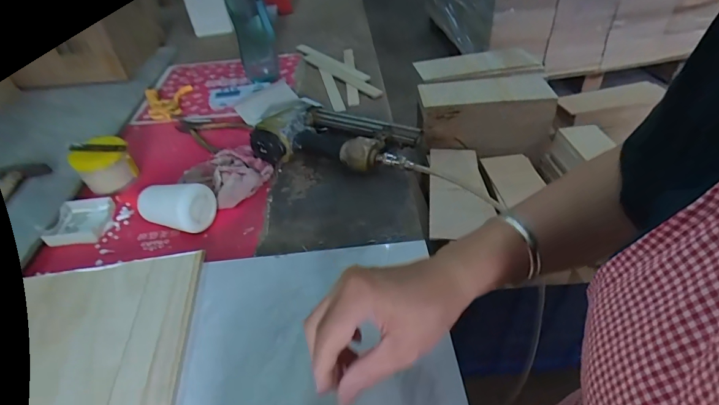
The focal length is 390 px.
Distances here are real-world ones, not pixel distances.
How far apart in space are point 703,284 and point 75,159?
69.7cm

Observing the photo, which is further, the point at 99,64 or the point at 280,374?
the point at 99,64

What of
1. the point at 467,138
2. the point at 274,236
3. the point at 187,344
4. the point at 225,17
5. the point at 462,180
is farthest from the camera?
the point at 225,17

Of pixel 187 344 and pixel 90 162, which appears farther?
pixel 90 162

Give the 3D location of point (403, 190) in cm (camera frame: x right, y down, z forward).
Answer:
(6.2, -1.7, 54.5)

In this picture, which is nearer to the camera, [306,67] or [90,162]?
[90,162]

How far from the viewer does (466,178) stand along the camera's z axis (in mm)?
774

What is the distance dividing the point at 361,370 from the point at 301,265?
20.3cm

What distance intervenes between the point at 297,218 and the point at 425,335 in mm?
302

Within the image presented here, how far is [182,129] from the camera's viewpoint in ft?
2.434

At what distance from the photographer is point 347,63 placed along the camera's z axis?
2.862 feet

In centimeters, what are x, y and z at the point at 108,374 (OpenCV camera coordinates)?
(-22.9, 15.7, 35.6)

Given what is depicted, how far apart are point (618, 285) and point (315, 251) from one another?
1.074 ft

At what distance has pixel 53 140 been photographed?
743 millimetres

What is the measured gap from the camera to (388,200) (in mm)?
540

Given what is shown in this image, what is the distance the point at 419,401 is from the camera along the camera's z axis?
33.5 cm

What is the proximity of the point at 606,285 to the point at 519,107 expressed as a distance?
698mm

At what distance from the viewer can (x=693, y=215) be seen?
0.170m

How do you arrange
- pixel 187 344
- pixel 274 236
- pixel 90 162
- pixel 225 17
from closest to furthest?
pixel 187 344
pixel 274 236
pixel 90 162
pixel 225 17

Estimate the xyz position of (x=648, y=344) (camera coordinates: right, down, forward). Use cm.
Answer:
(12.1, 6.0, 16.3)

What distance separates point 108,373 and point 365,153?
39.0cm

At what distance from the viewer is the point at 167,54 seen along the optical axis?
1055 millimetres

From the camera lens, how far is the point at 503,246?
0.298 meters
